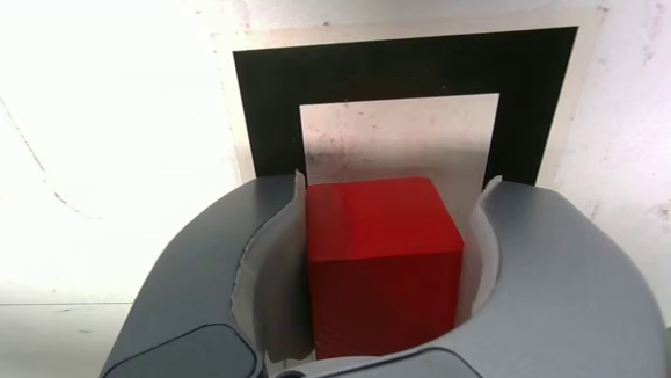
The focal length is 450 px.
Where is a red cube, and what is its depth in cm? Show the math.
Position in the image: (385, 246)
Edges: (308, 272), (461, 261)
Apparent size = sqrt((461 - 308)**2 + (272 - 261)**2) = 153 px
Physical size ~ 3.8 cm
Depth = focal length * physical size / apparent size = 450 * 3.8 / 153 = 11.2 cm
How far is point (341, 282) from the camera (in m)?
0.11
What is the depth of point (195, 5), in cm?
12.6
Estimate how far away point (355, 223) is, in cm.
12.5
